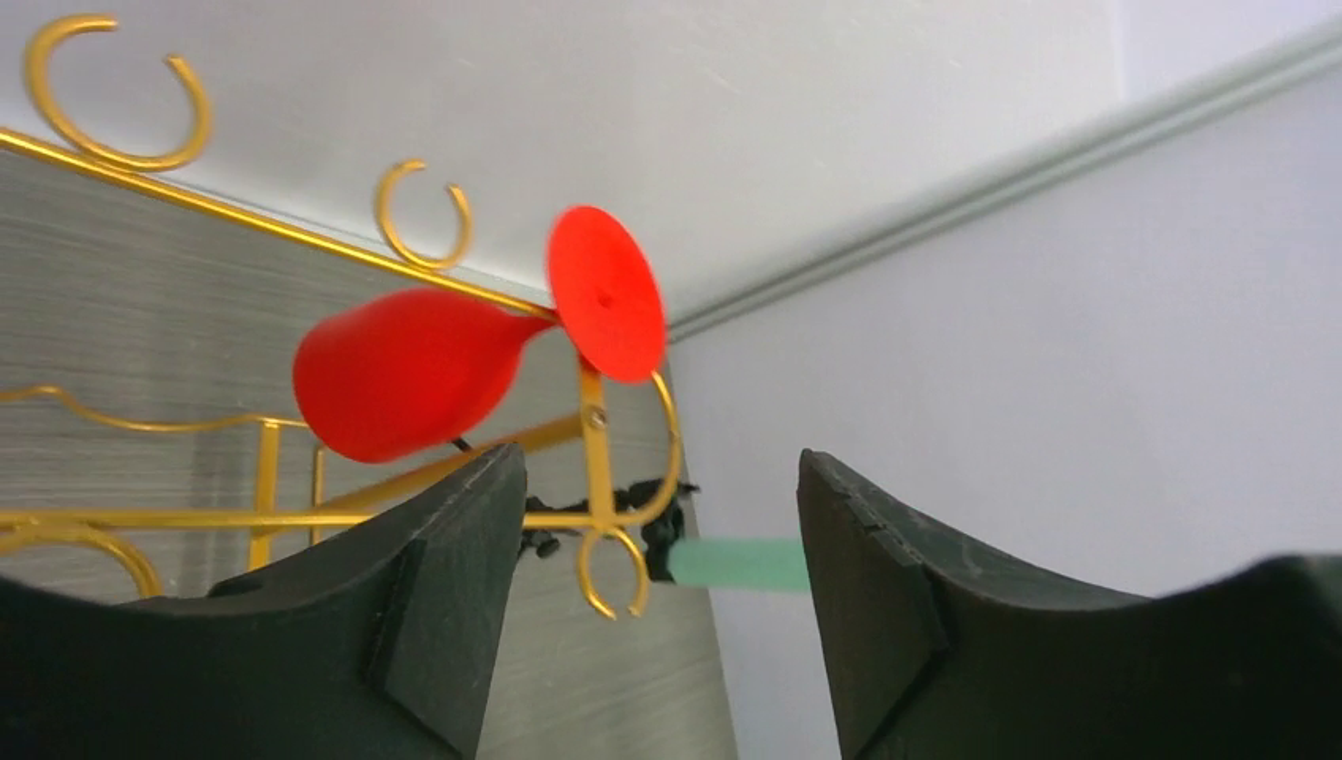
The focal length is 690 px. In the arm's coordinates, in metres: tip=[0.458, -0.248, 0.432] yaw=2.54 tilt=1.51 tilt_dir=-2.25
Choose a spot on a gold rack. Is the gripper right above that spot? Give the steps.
Gold rack: at (603, 521)
Spot straight below the gripper: (47, 690)
Error right in the picture ≈ 0.068 m
Error up in the picture ≈ 0.031 m
Picture right, in the arm's axes = (cos(yaw), sin(yaw)) = (cos(2.54), sin(2.54)) = (-0.824, 0.566)
Picture up, in the arm's axes = (-sin(yaw), cos(yaw)) = (-0.566, -0.824)
Move = error right × picture right + error up × picture up = 0.068 × (-0.824, 0.566) + 0.031 × (-0.566, -0.824) = (-0.074, 0.013) m
Goal = tip + move = (0.458, -0.248) + (-0.074, 0.013) = (0.384, -0.235) m
Length of the move = √((-0.074)² + 0.013²) = 0.075 m
Lined up (within 0.02 m)? 0.075 ≥ 0.02, so no
